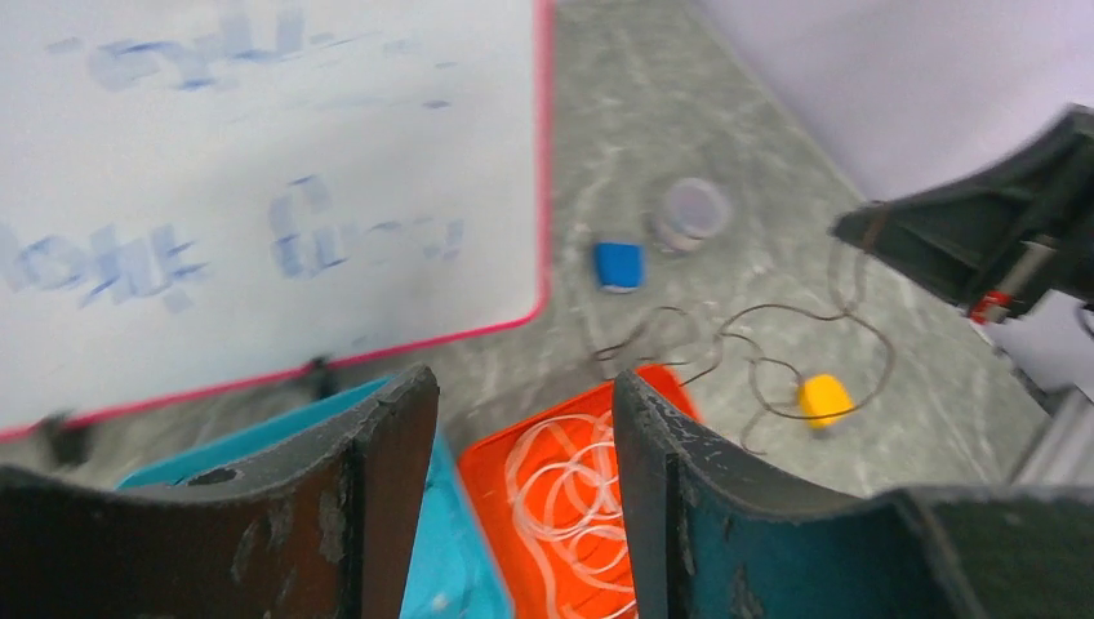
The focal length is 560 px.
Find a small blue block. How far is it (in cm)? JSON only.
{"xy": [617, 257], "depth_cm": 50.5}
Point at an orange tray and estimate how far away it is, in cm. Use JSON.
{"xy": [537, 470], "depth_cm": 42.7}
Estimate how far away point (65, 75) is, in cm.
26.1
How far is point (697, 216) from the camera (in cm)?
51.7
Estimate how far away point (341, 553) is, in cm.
8.0
